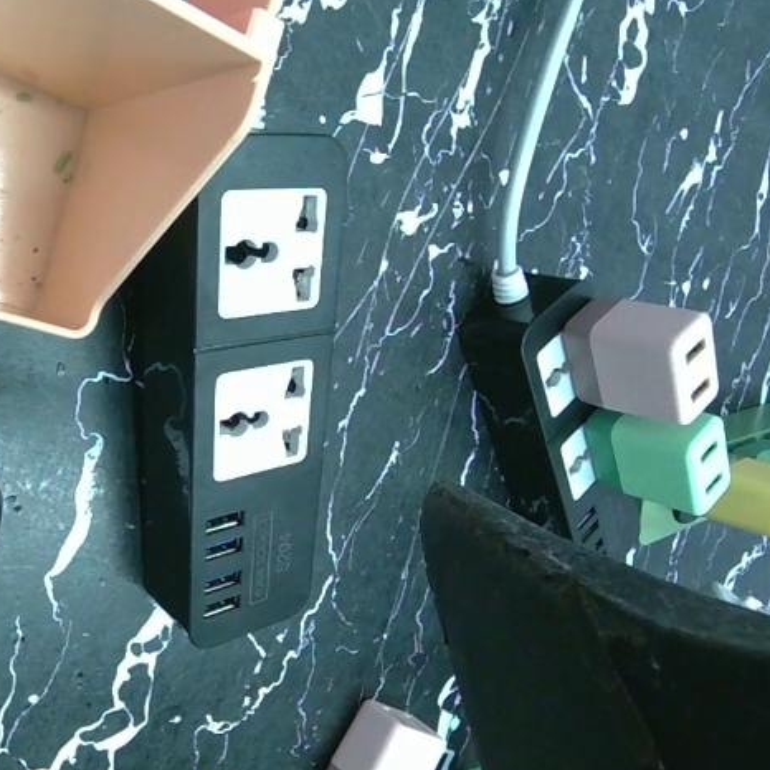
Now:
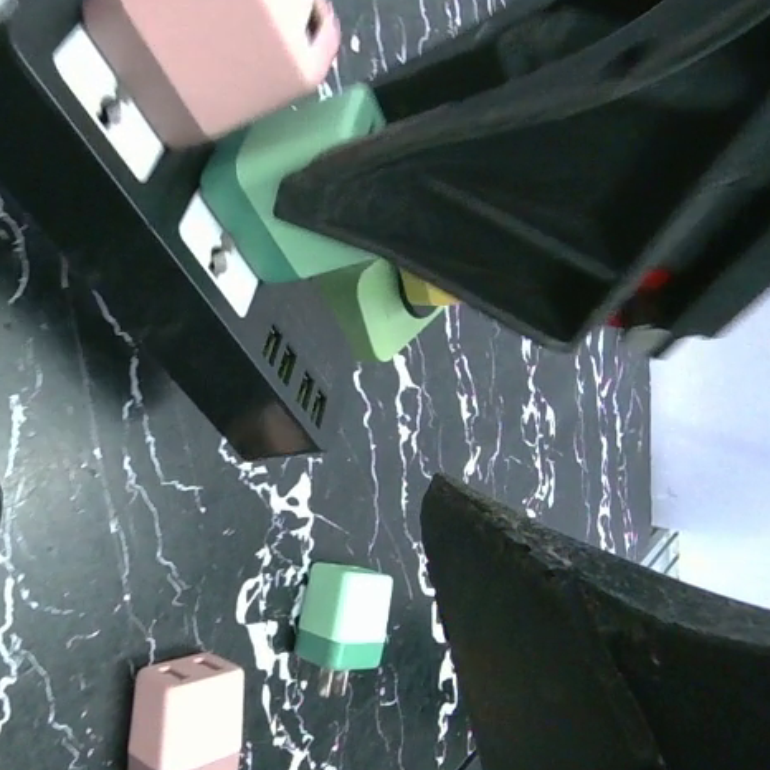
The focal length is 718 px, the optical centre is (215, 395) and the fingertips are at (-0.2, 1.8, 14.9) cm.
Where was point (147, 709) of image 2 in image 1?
[364, 735]
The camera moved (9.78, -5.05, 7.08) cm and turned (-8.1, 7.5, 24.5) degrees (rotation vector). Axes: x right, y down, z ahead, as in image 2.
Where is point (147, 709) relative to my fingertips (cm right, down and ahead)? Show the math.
Match in image 1: (364, 735)
Lens distortion: small
Without the rotation = (364, 735) rotated by (8.1, -7.5, -24.5) degrees = (363, 548)
Disparity in x = 363 - 147 = 216 px
Pixels from centre = 363 - 215 = 148 px
Depth = (focal length * move right - pixels from centre * move ahead) / disparity = (718 * 9.78 - 148 * 7.08) / 216 = (7022.04 - 1047.84) / 216 = 5974.2 / 216 = 27.7 cm
Right of the camera = (x - centre x) * depth / focal length = (147 - 215) * 27.7 / 718 = -2.6 cm
Down from the camera = (y - centre y) * depth / focal length = (709 - 395) * 27.7 / 718 = 12.1 cm
Offset = (right, down, depth) - fingertips = (-2.6, 12.1, 27.7) - (-0.2, 1.8, 14.9) = (-2.4, 10.3, 12.8) cm
Between the fingers? no
